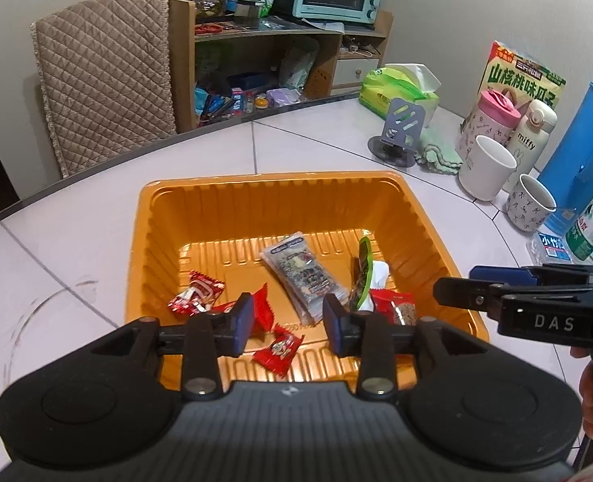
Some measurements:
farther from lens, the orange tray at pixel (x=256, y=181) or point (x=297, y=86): Point (x=297, y=86)
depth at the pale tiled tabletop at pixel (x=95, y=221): 30.2cm
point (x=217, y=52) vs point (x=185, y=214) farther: Point (x=217, y=52)
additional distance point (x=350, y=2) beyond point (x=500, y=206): 49.2cm
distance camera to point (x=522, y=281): 15.8cm
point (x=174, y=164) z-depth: 38.3cm
